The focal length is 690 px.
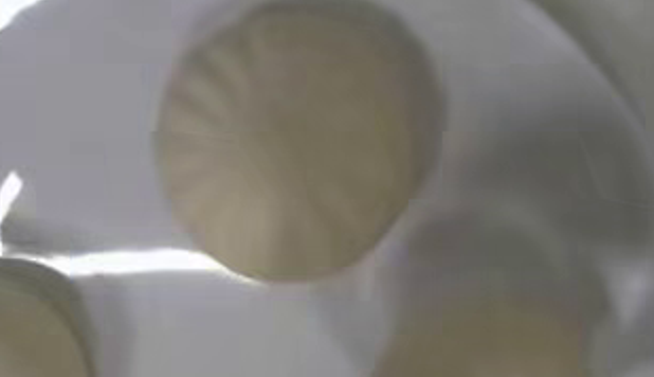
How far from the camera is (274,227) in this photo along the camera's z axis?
244mm

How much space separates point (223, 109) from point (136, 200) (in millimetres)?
48

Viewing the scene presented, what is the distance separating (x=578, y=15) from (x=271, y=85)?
11.6 cm

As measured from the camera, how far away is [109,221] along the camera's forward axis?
0.862 feet

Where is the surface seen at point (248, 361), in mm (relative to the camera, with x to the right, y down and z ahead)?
(-28, 65, 263)

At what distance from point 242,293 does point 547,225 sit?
11.5 cm

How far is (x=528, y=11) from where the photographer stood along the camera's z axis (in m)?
0.235

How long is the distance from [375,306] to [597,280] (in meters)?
0.084

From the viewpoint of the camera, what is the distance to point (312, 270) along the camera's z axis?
24.7cm

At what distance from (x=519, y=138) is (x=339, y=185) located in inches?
2.57

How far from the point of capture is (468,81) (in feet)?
0.782

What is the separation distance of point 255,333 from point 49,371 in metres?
0.073

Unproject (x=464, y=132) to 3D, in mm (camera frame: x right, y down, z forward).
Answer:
(49, -20, 245)

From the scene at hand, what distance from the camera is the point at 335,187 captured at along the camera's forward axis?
24.3cm

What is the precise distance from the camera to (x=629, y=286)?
242mm

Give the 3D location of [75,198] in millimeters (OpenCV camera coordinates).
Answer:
(-86, 4, 262)

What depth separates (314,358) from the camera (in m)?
0.261

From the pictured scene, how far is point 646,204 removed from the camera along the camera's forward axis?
240 millimetres
